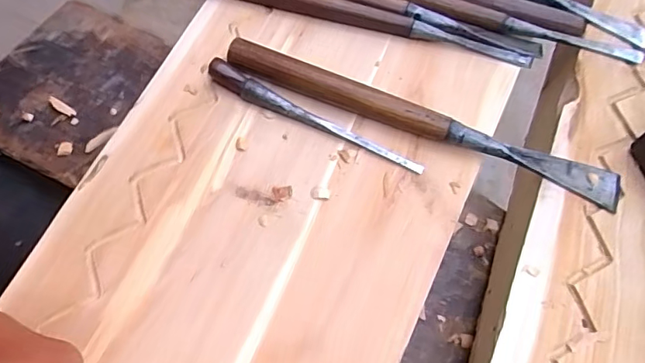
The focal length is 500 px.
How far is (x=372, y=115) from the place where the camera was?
311 millimetres

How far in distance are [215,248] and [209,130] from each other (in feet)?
0.247

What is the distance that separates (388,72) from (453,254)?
134mm

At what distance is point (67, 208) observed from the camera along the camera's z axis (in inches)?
10.91

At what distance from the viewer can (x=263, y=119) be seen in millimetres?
315

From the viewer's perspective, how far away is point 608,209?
29.2 centimetres

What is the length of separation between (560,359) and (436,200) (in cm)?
10.5

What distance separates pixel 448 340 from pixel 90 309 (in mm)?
212

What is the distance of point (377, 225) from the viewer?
11.37 inches

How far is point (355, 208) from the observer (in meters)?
0.292

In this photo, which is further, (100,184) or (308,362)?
(100,184)

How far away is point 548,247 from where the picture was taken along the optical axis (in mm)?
279

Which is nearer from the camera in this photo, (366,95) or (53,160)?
(366,95)

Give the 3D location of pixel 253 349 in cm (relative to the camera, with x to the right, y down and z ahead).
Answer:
(-3.5, 8.4, 24.9)

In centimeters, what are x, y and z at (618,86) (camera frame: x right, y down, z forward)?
(20.0, -6.4, 33.6)

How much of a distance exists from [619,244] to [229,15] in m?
0.289

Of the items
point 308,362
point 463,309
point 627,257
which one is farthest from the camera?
point 463,309

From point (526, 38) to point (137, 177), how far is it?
0.283 m

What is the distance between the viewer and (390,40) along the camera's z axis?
0.350 m

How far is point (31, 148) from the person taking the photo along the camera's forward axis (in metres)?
0.366

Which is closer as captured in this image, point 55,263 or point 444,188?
point 55,263

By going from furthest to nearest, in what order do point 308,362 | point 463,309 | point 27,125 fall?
point 27,125 > point 463,309 > point 308,362

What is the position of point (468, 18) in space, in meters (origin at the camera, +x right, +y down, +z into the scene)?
(0.104, -0.116, 0.355)
